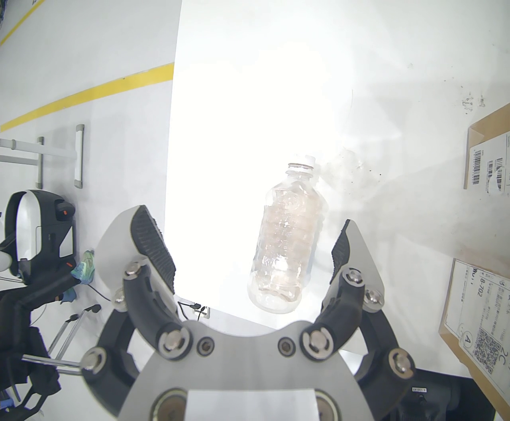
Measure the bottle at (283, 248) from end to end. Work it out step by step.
Real size ≈ 17.9 cm
Edge pixels: (271, 311), (303, 157)
Size in pixels = √((303 − 271)² + (311 − 157)²) = 157 px
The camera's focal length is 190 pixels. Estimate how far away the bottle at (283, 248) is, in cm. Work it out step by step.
Distance = focal length × real size / size in pixels = 190 × 17.9 / 157 = 21.7 cm
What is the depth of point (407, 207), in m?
0.211
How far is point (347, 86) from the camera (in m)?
0.227
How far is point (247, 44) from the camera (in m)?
0.269
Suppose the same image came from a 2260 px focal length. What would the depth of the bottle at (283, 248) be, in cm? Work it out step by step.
Distance = focal length × real size / size in pixels = 2260 × 17.9 / 157 = 257.7 cm
